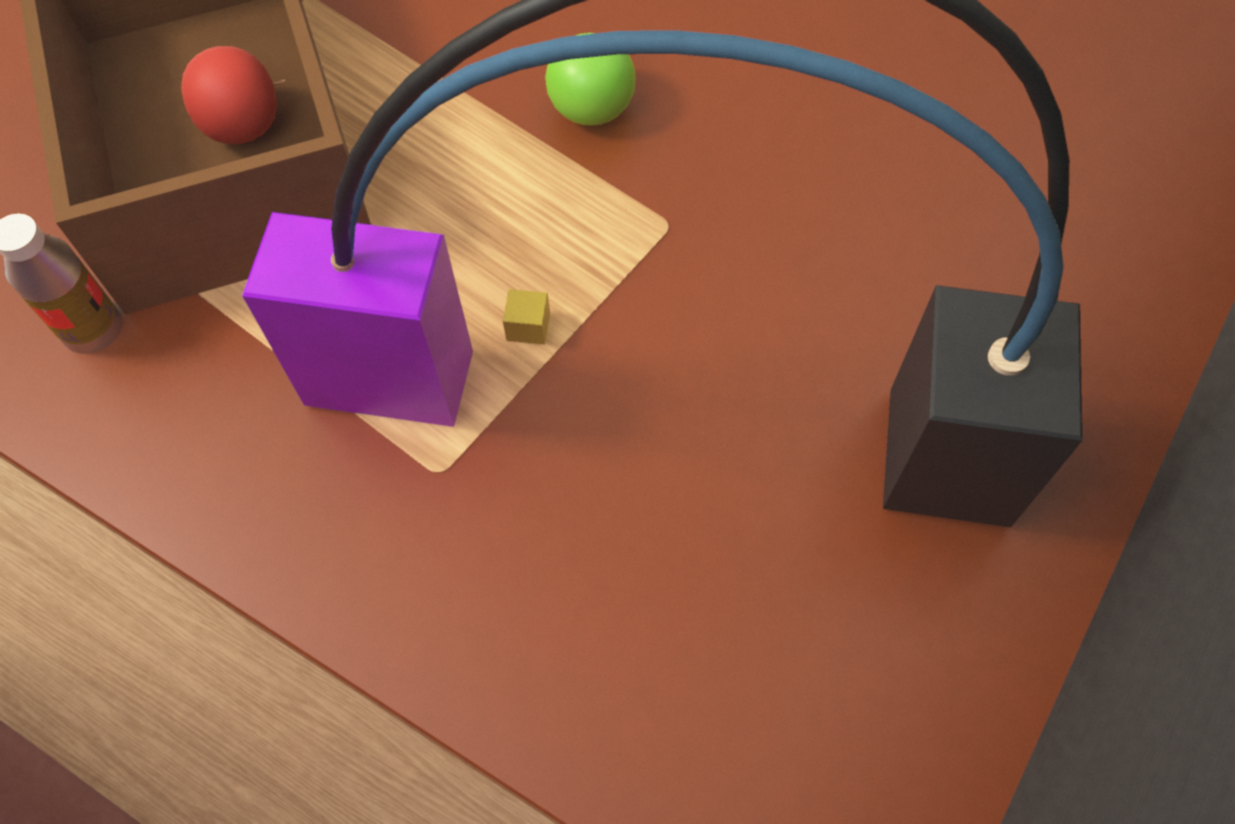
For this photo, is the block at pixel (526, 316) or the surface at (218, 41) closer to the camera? block at pixel (526, 316)
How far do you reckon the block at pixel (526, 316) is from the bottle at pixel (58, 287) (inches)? 12.9
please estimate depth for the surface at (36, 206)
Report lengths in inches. 37.0
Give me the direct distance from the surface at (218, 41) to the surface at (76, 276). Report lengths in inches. 11.9
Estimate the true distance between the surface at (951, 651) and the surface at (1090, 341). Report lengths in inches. 10.8
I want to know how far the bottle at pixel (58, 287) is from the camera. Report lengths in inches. 31.7
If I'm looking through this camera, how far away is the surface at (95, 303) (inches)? 33.3
